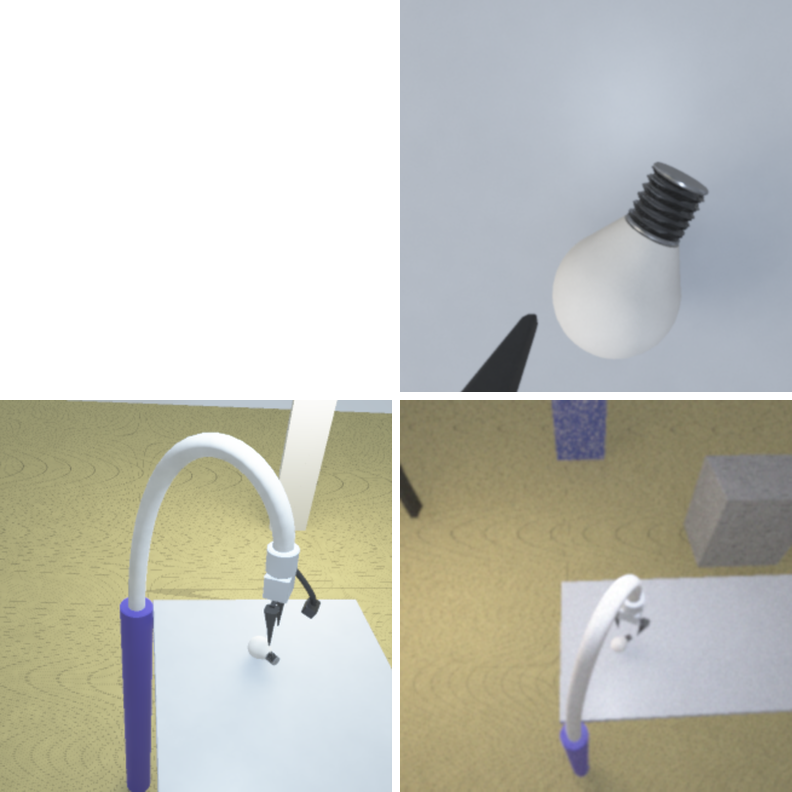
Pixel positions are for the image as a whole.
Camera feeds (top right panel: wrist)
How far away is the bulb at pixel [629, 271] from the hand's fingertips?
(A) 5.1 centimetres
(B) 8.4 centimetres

(A)

